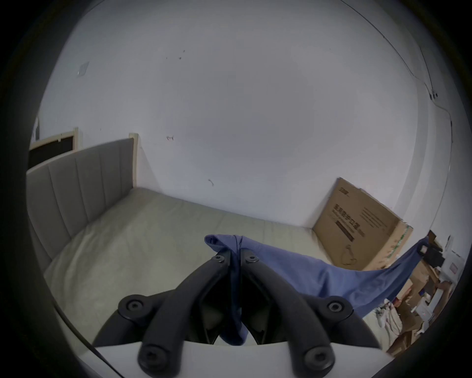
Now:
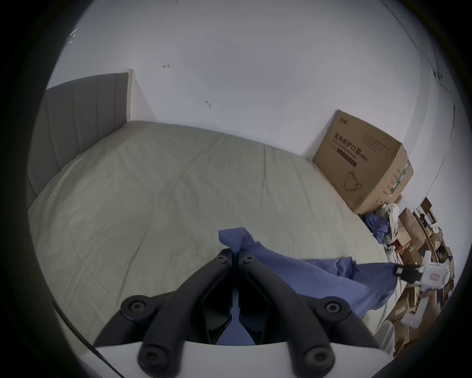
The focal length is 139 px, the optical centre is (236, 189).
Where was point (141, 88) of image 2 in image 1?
[146, 157]
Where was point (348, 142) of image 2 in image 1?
[348, 216]
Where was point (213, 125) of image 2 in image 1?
[215, 202]
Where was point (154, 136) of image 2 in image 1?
[158, 218]
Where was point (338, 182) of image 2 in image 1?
[334, 255]
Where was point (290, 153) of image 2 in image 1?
[290, 227]
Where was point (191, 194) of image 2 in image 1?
hidden
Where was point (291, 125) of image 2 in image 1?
[292, 200]
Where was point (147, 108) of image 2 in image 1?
[153, 178]
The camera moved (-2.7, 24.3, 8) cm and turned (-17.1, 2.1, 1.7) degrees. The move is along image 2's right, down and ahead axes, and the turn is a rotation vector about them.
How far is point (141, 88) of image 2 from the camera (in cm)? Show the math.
In image 1: (146, 157)
Lens distortion: too large to triangulate
Depth by eye ~ 63.6 cm
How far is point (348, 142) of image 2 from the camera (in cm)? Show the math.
In image 1: (348, 216)
Lens distortion: too large to triangulate
Depth by eye ~ 70.6 cm
